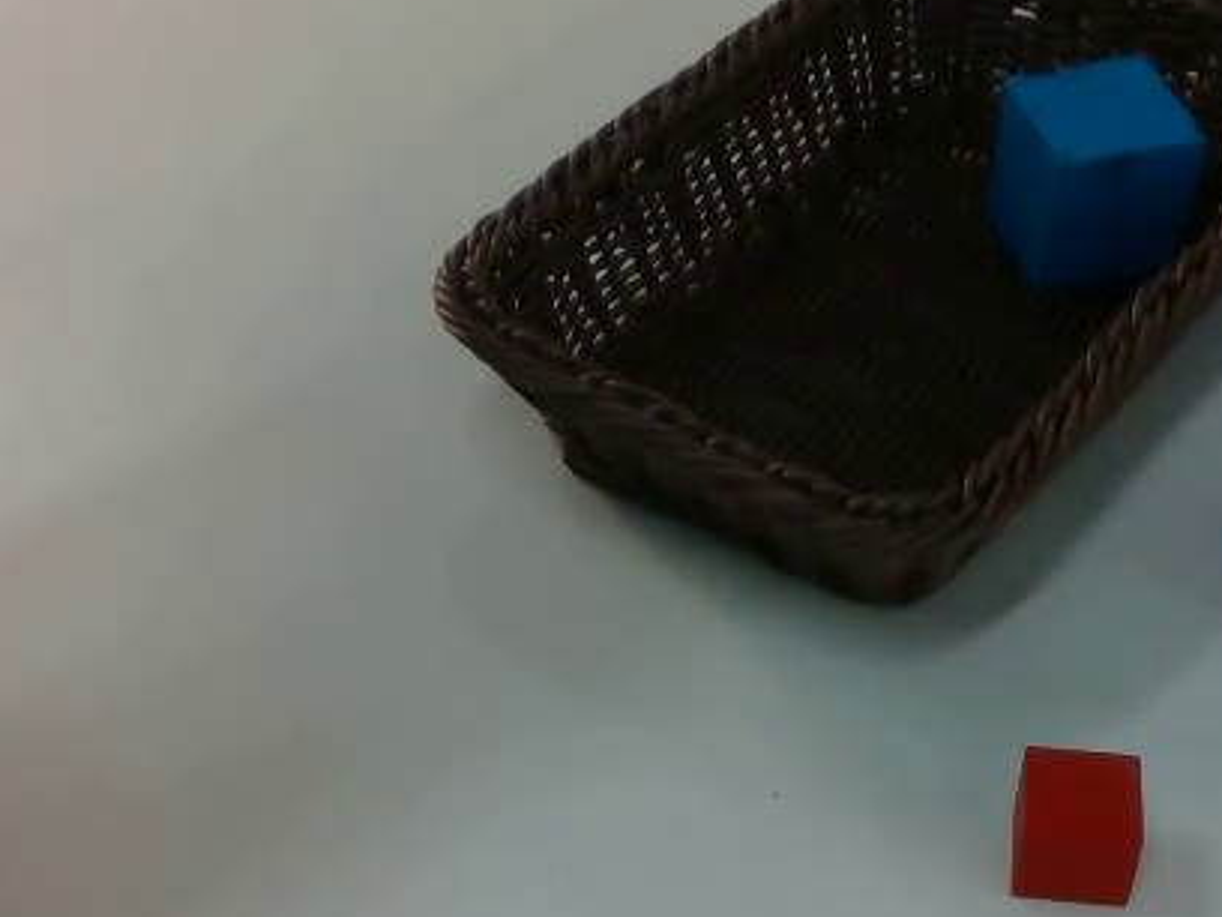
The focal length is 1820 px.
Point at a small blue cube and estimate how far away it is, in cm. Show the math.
Pixel: (1100, 148)
Endpoints: (1079, 67), (1115, 283)
Apparent size = √((1115 - 1079)² + (283 - 67)²) = 219 px
Physical size ≈ 7.0 cm
Depth = focal length × physical size / apparent size = 1820 × 7.0 / 219 = 58.2 cm
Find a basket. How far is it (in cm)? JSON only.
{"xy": [768, 325], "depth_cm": 61.2}
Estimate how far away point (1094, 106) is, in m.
0.592
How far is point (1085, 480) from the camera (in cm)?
57.6
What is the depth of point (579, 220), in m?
0.571
